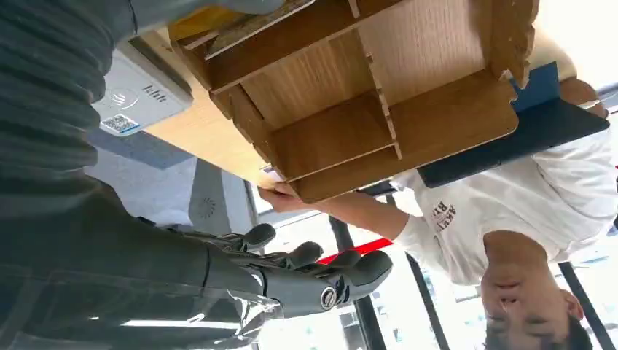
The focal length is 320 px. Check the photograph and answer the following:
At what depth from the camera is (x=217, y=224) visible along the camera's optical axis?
1319mm

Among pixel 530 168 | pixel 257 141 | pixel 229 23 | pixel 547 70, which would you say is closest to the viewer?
pixel 229 23

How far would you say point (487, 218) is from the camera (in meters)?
0.746

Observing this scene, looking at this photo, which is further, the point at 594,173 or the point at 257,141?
the point at 594,173

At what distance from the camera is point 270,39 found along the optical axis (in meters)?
0.196

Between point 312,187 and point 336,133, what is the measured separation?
0.188ft

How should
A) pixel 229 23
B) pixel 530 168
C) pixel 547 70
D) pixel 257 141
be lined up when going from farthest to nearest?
pixel 530 168, pixel 547 70, pixel 257 141, pixel 229 23

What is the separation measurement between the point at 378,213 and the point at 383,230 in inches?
2.12

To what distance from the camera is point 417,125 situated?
10.85 inches

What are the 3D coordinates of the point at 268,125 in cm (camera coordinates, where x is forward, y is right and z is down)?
(28.6, -3.7, -4.7)

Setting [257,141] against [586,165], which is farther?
[586,165]

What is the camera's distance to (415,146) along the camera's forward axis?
0.892 feet

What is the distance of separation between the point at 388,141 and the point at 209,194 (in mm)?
1193

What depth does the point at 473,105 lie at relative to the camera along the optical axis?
265 mm

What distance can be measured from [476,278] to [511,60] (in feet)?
2.530

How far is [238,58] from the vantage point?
0.658ft

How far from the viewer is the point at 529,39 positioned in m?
0.200

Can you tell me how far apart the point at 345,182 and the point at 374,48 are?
11.4 centimetres

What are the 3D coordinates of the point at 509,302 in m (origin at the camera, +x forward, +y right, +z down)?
(0.622, 0.399, 0.250)

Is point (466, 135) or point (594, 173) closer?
point (466, 135)

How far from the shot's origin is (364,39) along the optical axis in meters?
0.188

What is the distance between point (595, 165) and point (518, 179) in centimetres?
13.6

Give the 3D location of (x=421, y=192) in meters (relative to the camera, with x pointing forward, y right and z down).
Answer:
(0.857, 0.304, 0.042)
